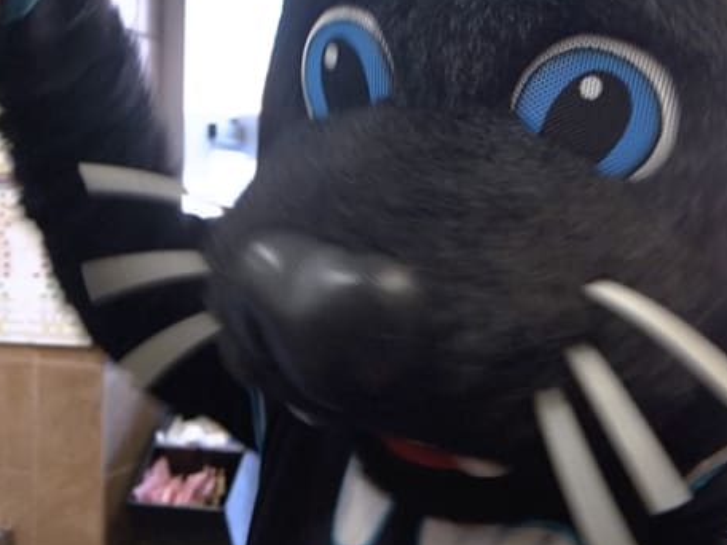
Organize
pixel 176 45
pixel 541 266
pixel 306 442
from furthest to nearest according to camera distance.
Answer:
pixel 176 45 > pixel 306 442 > pixel 541 266

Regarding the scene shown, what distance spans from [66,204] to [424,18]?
0.30 meters

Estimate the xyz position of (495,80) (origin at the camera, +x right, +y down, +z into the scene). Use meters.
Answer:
(0.06, -0.09, 0.66)

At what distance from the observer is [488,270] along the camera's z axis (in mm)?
604

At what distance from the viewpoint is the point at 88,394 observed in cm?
263

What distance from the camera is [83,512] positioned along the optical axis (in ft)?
8.67

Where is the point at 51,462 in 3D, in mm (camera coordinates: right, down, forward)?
(-615, 374, 2658)

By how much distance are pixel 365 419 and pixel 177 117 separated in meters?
1.86

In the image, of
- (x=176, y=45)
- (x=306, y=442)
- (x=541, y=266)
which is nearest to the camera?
(x=541, y=266)

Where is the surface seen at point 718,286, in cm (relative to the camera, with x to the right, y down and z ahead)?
(17, 1, 67)

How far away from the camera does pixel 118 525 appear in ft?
8.81

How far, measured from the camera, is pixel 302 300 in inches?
23.0

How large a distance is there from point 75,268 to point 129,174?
0.09m

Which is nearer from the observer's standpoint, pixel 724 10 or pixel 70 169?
pixel 724 10

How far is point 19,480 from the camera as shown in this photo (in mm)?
2678

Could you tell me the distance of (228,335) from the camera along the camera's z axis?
676mm

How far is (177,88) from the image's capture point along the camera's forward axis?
2.55 m

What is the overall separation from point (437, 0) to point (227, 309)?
19 centimetres

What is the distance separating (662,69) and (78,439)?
2.15 meters

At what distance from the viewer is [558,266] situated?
0.62m

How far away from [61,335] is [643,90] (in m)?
2.12

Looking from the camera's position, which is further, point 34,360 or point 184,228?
point 34,360
